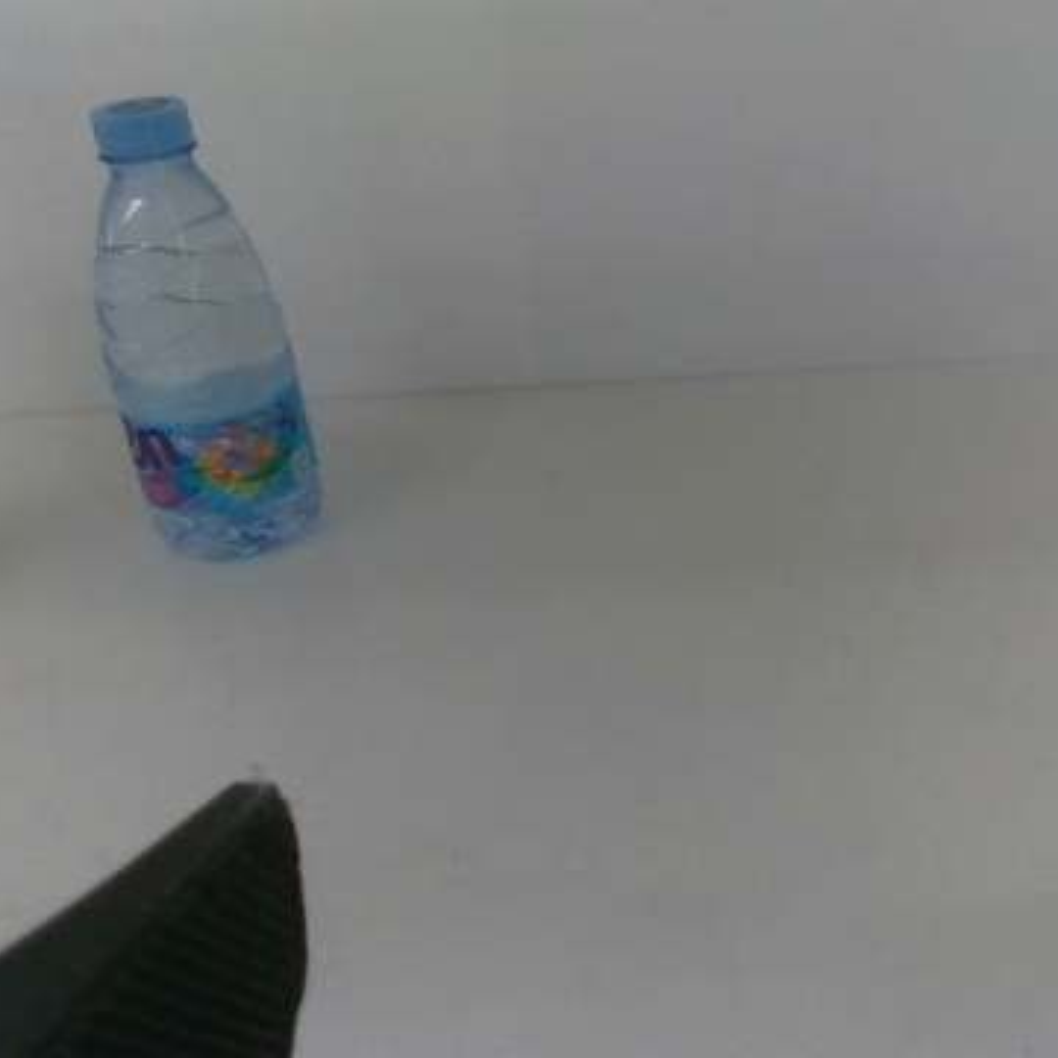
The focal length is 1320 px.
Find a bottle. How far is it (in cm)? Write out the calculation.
Pixel: (195, 339)
Opposite edges: (125, 100), (255, 555)
Span in the image = √((255 − 125)² + (555 − 100)²) = 473 px
Physical span ≈ 17.0 cm
Depth = focal length × physical span ÷ span in the image = 1320 × 17.0 ÷ 473 = 47.4 cm
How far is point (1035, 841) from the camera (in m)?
0.358
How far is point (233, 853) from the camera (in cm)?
10.2
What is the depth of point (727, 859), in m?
0.360
